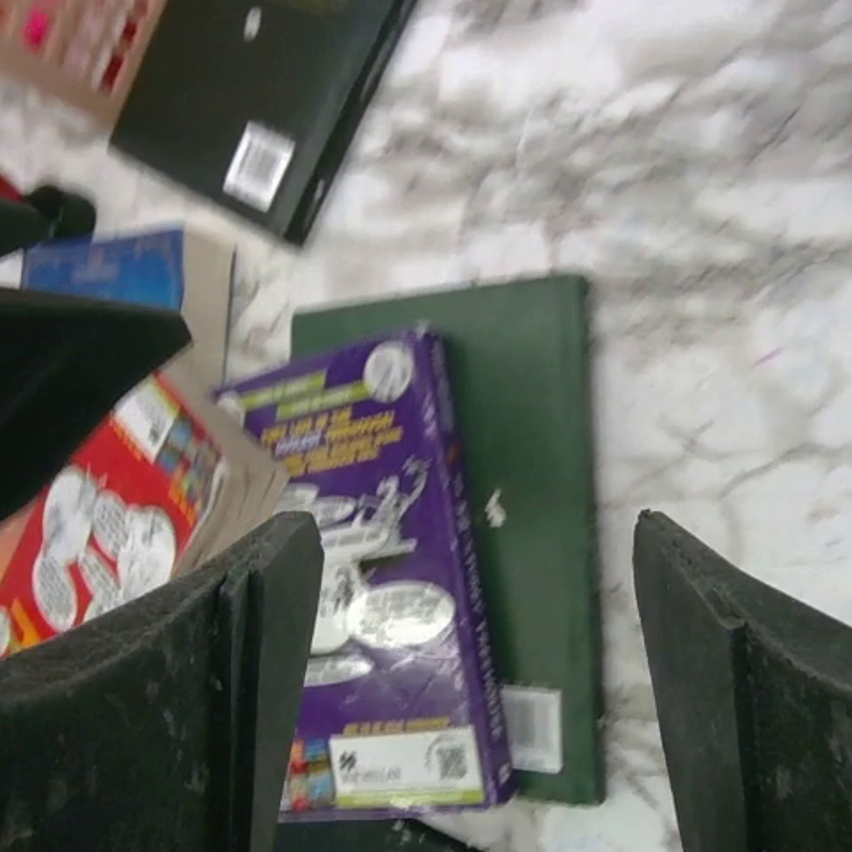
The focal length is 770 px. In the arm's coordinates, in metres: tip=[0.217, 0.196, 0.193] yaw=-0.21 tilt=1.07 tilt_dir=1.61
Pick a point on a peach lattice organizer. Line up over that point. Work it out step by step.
Peach lattice organizer: at (66, 45)
Where the gripper would land: (677, 534)
Offset right in the picture ≈ -0.305 m
Offset up in the picture ≈ 0.266 m
Picture right, in the arm's axes = (cos(yaw), sin(yaw)) = (cos(-0.21), sin(-0.21)) = (0.978, -0.208)
Picture up, in the arm's axes = (-sin(yaw), cos(yaw)) = (0.208, 0.978)
Move = offset right * picture right + offset up * picture up = -0.305 * (0.978, -0.208) + 0.266 * (0.208, 0.978) = (-0.243, 0.324) m
Goal = tip + move = (0.217, 0.196) + (-0.243, 0.324) = (-0.026, 0.520) m
Distance to move = sqrt((-0.243)^2 + 0.324^2) = 0.405 m
Lined up before the move (within 0.02 m)? 0.405 >= 0.02, so no
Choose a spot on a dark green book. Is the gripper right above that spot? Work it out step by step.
Dark green book: at (515, 327)
Where the gripper would land: (677, 534)
Offset right in the picture ≈ -0.062 m
Offset up in the picture ≈ 0.088 m
Picture right, in the arm's axes = (cos(yaw), sin(yaw)) = (cos(-0.21), sin(-0.21)) = (0.978, -0.208)
Picture up, in the arm's axes = (-sin(yaw), cos(yaw)) = (0.208, 0.978)
Move = offset right * picture right + offset up * picture up = -0.062 * (0.978, -0.208) + 0.088 * (0.208, 0.978) = (-0.042, 0.099) m
Goal = tip + move = (0.217, 0.196) + (-0.042, 0.099) = (0.175, 0.295) m
Distance to move = sqrt((-0.042)^2 + 0.099^2) = 0.108 m
Lined up (within 0.02 m)? 0.108 >= 0.02, so no
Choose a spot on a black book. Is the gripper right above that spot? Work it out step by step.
Black book: at (260, 71)
Where the gripper would land: (677, 534)
Offset right in the picture ≈ -0.197 m
Offset up in the picture ≈ 0.239 m
Picture right, in the arm's axes = (cos(yaw), sin(yaw)) = (cos(-0.21), sin(-0.21)) = (0.978, -0.208)
Picture up, in the arm's axes = (-sin(yaw), cos(yaw)) = (0.208, 0.978)
Move = offset right * picture right + offset up * picture up = -0.197 * (0.978, -0.208) + 0.239 * (0.208, 0.978) = (-0.143, 0.275) m
Goal = tip + move = (0.217, 0.196) + (-0.143, 0.275) = (0.074, 0.471) m
Distance to move = sqrt((-0.143)^2 + 0.275^2) = 0.310 m
Lined up (within 0.02 m)? 0.310 >= 0.02, so no
